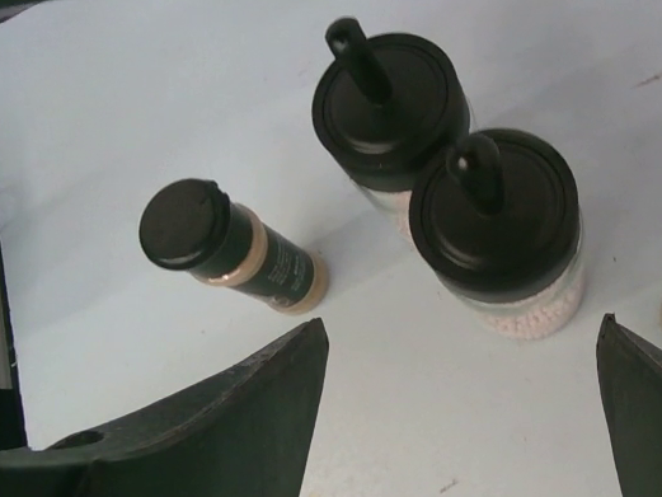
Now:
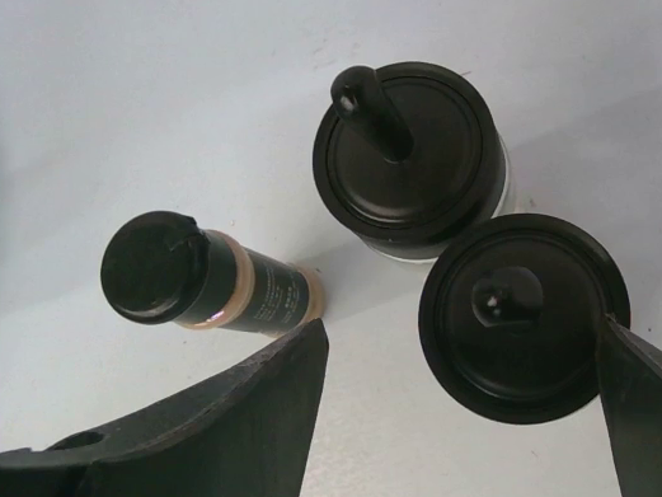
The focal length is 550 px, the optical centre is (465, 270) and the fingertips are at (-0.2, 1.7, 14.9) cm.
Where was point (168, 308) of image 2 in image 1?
[194, 256]
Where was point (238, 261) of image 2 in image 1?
[254, 227]
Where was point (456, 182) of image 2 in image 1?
[428, 119]
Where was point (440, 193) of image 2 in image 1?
[415, 128]
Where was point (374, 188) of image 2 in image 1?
[363, 129]
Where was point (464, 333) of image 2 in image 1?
[443, 213]
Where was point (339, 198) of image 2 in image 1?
[337, 142]
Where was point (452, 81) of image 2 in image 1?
[421, 44]
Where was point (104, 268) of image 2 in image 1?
[141, 228]
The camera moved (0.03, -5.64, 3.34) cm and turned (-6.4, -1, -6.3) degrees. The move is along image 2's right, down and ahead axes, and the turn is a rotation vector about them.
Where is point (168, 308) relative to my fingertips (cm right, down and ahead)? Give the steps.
In image 1: (194, 256)
Lens distortion: small
Corrected for the turn = (194, 256) rotated by (6.4, 1, 6.3) degrees = (209, 165)
Shift in y = 165 - 308 = -143 px
Pixels from centre = 165 - 270 = -105 px
Depth = (focal length × move down - pixels from centre × move ahead) / shift = (550 × (-5.64) - (-105) × 3.34) / (-143) = (-3102 - (-350.7)) / (-143) = -2751.3 / (-143) = 19.2 cm
Right of the camera = (x - centre x) × depth / focal length = (168 - 465) × 19.2 / 550 = -10.4 cm
Down from the camera = (y - centre y) × depth / focal length = (308 - 270) × 19.2 / 550 = 1.3 cm
Offset = (right, down, depth) - fingertips = (-10.4, 1.3, 19.2) - (-0.2, 1.7, 14.9) = (-10.2, -0.4, 4.3) cm
If I closed now, would that point be between the fingertips? no
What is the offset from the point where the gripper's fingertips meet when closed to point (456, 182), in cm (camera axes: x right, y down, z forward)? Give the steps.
In image 1: (428, 119)
Lens distortion: small
Corrected for the turn = (428, 119) rotated by (6.4, 1, 6.3) degrees = (457, 48)
Shift in y = 48 - 182 = -134 px
Pixels from centre = 48 - 270 = -222 px
Depth = (focal length × move down - pixels from centre × move ahead) / shift = (550 × (-5.64) - (-222) × 3.34) / (-134) = (-3102 - (-741.48)) / (-134) = -2360.52 / (-134) = 17.6 cm
Right of the camera = (x - centre x) × depth / focal length = (456 - 465) × 17.6 / 550 = -0.3 cm
Down from the camera = (y - centre y) × depth / focal length = (182 - 270) × 17.6 / 550 = -2.8 cm
Offset = (right, down, depth) - fingertips = (-0.3, -2.8, 17.6) - (-0.2, 1.7, 14.9) = (-0.1, -4.5, 2.7) cm
If I closed now, would that point be between the fingertips? no
